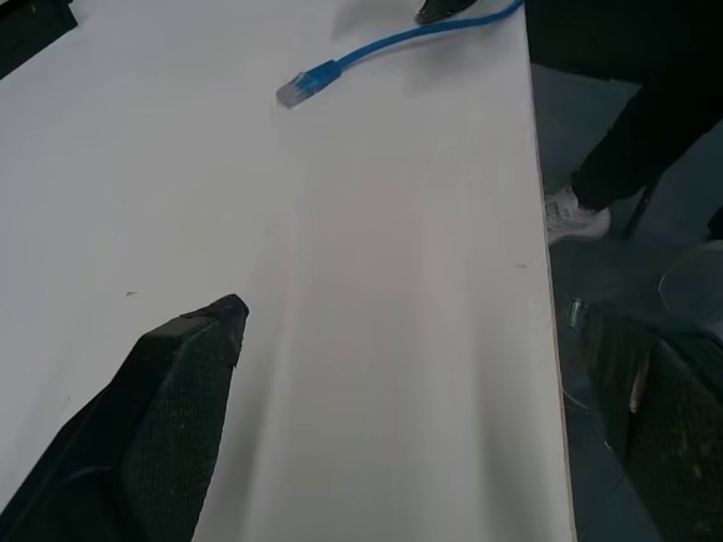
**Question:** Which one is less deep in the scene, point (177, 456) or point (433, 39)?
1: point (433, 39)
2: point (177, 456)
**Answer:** 2

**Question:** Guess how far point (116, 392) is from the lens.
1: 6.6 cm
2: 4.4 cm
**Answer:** 1

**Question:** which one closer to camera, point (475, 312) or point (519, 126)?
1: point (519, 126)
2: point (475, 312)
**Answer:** 2

